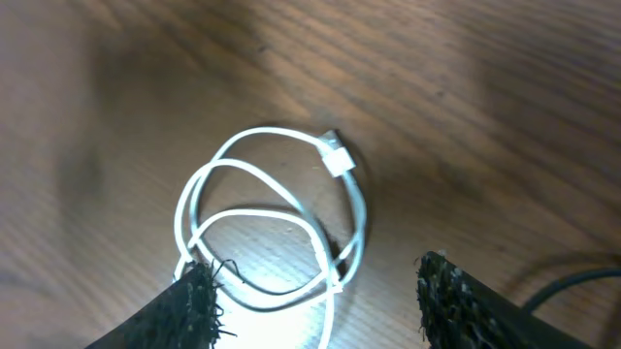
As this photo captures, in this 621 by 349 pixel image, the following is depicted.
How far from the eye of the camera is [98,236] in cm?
21.0

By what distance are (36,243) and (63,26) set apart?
0.541 feet

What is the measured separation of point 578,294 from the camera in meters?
0.156

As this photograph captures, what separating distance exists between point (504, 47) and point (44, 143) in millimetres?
315

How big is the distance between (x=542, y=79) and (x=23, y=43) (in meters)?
0.366

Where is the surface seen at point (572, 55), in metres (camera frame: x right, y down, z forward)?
(0.146, -0.065, 0.172)

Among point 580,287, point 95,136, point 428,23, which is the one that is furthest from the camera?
point 95,136

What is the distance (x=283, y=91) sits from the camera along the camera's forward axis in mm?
200

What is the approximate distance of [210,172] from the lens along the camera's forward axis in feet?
0.661

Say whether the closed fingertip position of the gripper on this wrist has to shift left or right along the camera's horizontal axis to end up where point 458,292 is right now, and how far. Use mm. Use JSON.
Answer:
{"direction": "right", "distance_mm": 35}

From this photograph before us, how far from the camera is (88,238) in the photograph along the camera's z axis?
0.211 metres

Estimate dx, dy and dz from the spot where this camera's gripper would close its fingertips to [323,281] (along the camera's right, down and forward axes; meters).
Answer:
(0.009, 0.027, 0.084)

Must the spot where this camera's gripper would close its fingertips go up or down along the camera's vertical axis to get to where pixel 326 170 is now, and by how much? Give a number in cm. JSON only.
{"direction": "up", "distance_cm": 3.7}

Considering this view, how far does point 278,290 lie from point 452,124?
13.8 cm

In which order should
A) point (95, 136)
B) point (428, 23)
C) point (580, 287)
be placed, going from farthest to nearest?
1. point (95, 136)
2. point (428, 23)
3. point (580, 287)

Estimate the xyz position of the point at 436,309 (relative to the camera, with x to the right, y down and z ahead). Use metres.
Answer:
(0.034, 0.037, 0.084)

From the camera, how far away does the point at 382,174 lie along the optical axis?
18.2 centimetres

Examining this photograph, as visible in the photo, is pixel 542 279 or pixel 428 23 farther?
pixel 428 23

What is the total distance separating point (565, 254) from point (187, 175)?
0.715ft

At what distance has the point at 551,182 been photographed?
165 millimetres

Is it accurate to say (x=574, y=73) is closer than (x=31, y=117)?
Yes

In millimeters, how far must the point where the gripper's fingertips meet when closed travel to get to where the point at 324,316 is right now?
94

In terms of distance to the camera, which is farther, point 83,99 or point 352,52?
point 83,99

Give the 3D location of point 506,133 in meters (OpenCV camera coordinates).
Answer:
(0.109, -0.022, 0.173)

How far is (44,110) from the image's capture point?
0.234m

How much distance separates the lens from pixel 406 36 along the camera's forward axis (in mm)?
191

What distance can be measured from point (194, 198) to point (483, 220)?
170 mm
